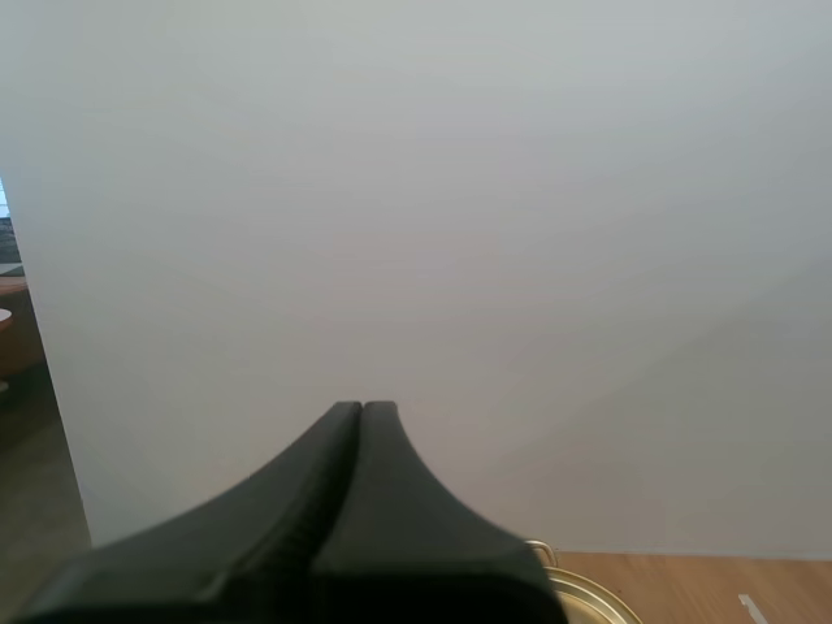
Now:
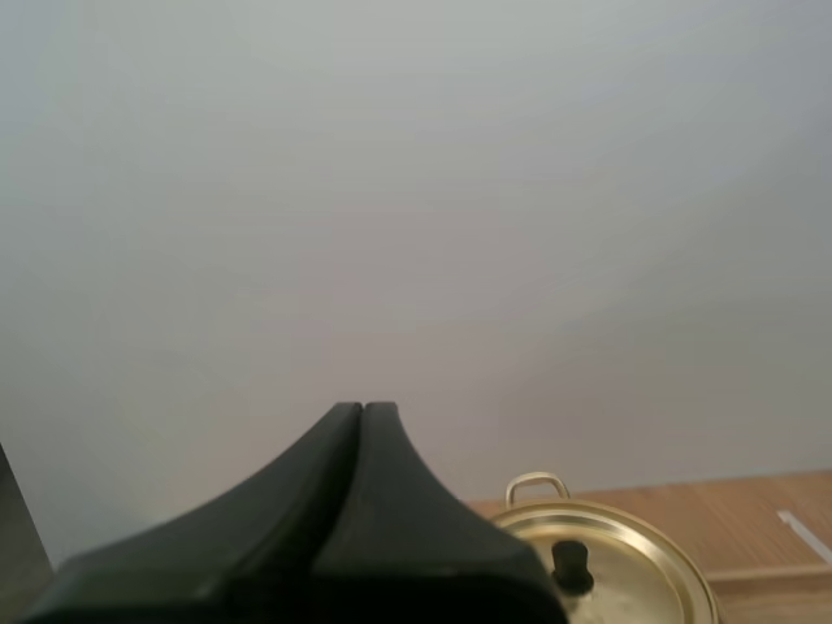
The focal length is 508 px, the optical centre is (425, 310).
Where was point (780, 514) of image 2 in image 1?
[741, 597]
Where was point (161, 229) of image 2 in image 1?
[235, 285]
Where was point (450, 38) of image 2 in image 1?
[504, 160]
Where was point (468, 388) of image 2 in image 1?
[481, 449]
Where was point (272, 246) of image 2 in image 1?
[328, 311]
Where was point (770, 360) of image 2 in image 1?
[749, 460]
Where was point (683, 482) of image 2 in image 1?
[659, 554]
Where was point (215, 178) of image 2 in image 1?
[287, 250]
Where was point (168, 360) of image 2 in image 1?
[224, 393]
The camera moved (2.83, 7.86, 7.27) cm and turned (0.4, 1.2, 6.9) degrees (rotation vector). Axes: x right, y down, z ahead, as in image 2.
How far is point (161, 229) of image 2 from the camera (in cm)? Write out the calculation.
Match in image 1: (235, 285)
Lens distortion: small
Without the rotation = (235, 285) rotated by (-0.4, -1.2, -6.9) degrees = (221, 312)
Shift in y = 312 - 229 = 83 px
Pixels from centre = 312 - 310 = 2 px
Depth = (focal length · move down - pixels from centre · move ahead) / shift = (508 · 7.86 - 2 · 7.27) / 83 = (3992.88 - 14.54) / 83 = 3978.34 / 83 = 47.9 cm
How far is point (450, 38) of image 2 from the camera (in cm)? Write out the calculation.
Match in image 1: (504, 160)
Lens distortion: small
Without the rotation = (504, 160) rotated by (-0.4, -1.2, -6.9) degrees = (475, 157)
Shift in y = 157 - 38 = 119 px
Pixels from centre = 157 - 310 = -153 px
Depth = (focal length · move down - pixels from centre · move ahead) / shift = (508 · 7.86 - (-153) · 7.27) / 119 = (3992.88 - (-1112.31)) / 119 = 5105.19 / 119 = 42.9 cm
